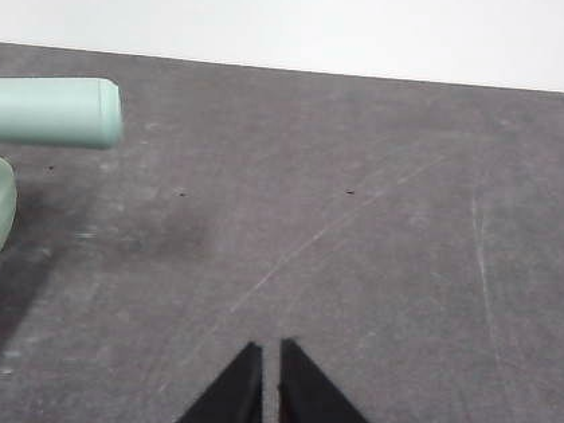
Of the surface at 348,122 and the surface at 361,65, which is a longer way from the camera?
the surface at 361,65
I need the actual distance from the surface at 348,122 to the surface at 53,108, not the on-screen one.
14.6 in
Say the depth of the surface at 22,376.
11.0 in
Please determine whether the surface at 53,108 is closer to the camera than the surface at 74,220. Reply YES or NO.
YES
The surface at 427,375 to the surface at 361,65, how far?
19.1 in
